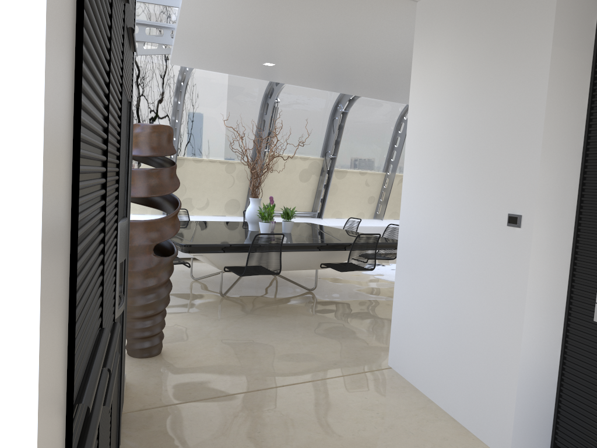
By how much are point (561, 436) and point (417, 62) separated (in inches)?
107

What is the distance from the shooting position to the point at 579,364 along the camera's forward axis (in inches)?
109

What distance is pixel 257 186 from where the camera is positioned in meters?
6.86

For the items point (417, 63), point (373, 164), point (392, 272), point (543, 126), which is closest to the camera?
point (543, 126)

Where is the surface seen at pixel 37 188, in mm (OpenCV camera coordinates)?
(-330, -45, 655)

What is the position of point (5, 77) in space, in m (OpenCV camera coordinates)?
(-0.36, -0.18, 0.63)

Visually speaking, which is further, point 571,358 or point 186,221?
point 186,221

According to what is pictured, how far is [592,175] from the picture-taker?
8.92 feet

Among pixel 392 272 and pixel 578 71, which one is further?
pixel 392 272

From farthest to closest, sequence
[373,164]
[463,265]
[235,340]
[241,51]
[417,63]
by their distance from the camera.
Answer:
[373,164], [241,51], [235,340], [417,63], [463,265]

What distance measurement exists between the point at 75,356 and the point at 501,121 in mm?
2704

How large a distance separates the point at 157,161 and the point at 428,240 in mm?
2246

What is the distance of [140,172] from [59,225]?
320cm

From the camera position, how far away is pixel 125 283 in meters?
2.51

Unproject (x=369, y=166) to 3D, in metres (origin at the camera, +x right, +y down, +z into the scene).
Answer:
(1.48, -1.19, 10.71)

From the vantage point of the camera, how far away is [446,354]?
11.3 ft

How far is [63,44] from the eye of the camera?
764mm

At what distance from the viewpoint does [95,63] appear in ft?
3.84

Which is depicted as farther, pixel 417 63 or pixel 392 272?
pixel 392 272

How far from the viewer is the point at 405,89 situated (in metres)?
7.67

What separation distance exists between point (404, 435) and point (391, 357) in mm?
1158

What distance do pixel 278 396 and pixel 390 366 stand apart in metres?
1.14

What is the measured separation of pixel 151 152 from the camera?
153 inches
